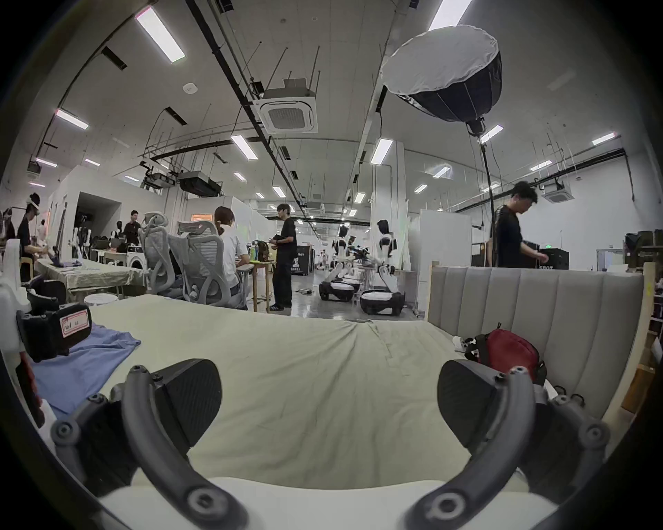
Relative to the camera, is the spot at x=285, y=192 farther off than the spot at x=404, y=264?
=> Yes.
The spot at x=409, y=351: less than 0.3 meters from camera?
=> No.
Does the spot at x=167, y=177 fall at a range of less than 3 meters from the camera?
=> No.
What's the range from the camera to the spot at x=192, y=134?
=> I'd estimate 4.76 meters.
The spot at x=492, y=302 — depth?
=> I'd estimate 0.58 meters.
